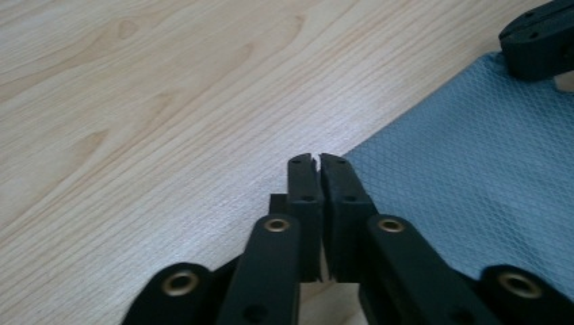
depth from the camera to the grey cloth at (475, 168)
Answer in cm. About 9.8 centimeters.
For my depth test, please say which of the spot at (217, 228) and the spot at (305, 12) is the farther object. The spot at (305, 12), by depth.
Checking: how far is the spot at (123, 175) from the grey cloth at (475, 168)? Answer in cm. ~13.6 centimeters
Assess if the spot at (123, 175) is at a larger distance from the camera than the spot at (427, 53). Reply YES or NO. NO
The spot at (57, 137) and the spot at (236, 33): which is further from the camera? The farther one is the spot at (236, 33).
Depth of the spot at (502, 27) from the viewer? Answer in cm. Around 15.1 centimeters.
